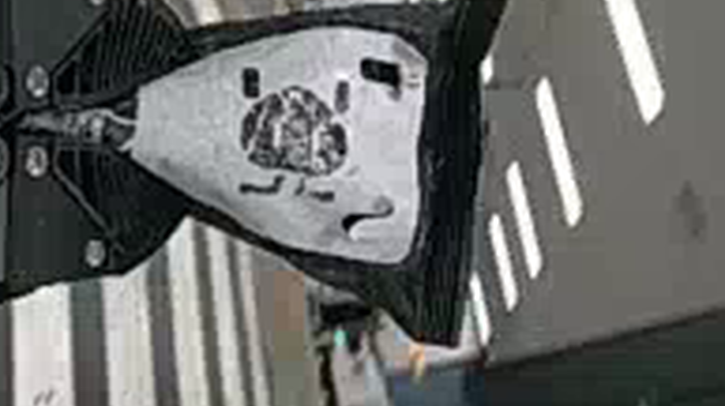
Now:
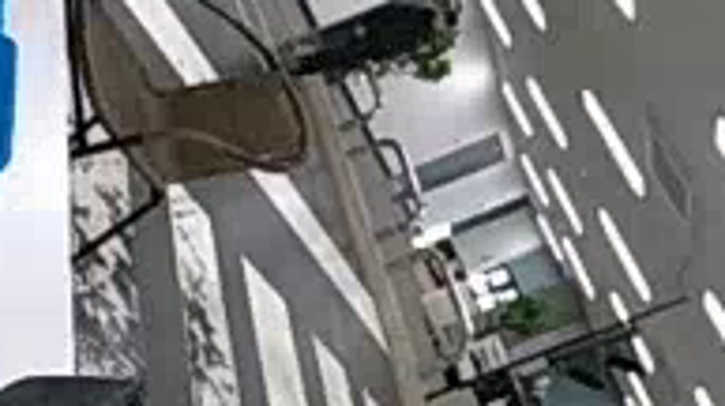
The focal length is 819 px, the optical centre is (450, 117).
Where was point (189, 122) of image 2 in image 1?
out of view
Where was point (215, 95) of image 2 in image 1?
out of view
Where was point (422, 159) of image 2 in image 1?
out of view
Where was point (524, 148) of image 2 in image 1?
out of view
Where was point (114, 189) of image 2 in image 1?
out of view
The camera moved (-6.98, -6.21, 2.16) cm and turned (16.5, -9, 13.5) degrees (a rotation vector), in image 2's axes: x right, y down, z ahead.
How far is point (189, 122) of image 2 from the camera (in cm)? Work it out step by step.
In image 1: out of view, so can't triangulate
Depth by eye ≈ 192.2 cm
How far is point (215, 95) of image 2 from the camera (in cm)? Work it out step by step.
In image 1: out of view, so can't triangulate
Depth by eye ≈ 208.7 cm
